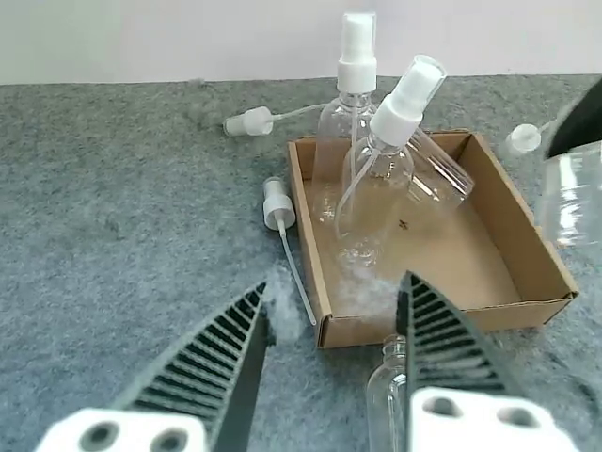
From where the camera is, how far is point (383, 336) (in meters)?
0.263

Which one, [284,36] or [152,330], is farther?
[284,36]

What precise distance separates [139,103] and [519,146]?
0.360 metres

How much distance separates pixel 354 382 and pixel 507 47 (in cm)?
39.8

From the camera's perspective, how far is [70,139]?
1.225 ft

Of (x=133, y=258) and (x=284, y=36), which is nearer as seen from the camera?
(x=133, y=258)

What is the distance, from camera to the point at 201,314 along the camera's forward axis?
10.80 inches

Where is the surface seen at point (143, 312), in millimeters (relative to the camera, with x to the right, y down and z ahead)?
(-100, 56, 272)

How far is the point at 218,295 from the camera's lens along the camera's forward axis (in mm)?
284

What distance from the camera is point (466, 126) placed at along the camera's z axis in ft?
1.376

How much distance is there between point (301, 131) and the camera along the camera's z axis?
15.77 inches

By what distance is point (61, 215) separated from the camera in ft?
1.044

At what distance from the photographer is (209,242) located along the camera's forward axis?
312mm

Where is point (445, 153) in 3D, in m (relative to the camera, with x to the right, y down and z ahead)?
(0.122, -0.059, 0.356)

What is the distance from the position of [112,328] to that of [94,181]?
0.135 m

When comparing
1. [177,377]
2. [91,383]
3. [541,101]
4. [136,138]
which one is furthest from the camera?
[541,101]

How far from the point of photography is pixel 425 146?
1.151 feet

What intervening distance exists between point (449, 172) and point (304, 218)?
14.1 cm

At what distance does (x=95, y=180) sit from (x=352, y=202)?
210mm

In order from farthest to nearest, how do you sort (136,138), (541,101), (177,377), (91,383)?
1. (541,101)
2. (136,138)
3. (91,383)
4. (177,377)

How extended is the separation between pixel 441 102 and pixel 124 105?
1.042 ft

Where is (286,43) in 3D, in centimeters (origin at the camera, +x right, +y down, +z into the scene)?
(-1.3, -18.0, 42.4)

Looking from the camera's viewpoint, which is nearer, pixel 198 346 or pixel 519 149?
pixel 198 346
